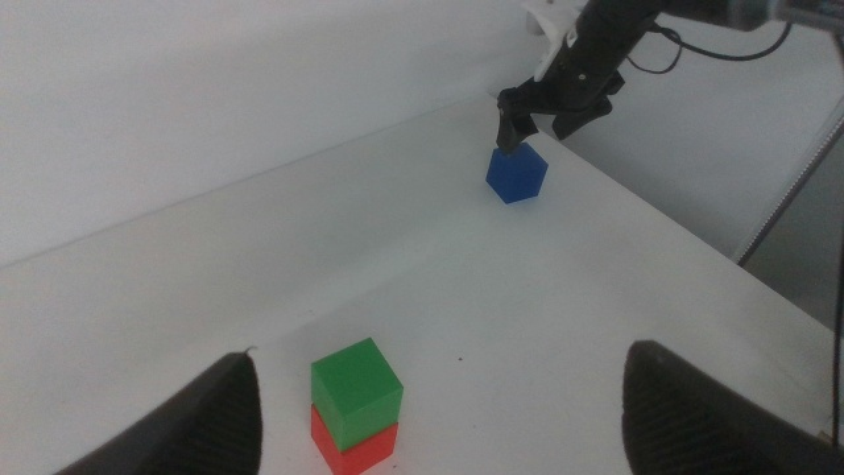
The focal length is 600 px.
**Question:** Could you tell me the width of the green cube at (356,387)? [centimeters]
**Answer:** Maybe 6.0 centimeters.

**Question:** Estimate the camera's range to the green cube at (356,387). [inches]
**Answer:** 16.6 inches, roughly.

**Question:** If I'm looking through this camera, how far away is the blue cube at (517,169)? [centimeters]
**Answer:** Estimated at 71.8 centimeters.

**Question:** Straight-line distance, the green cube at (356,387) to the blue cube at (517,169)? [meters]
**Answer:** It comes to 0.386 meters.

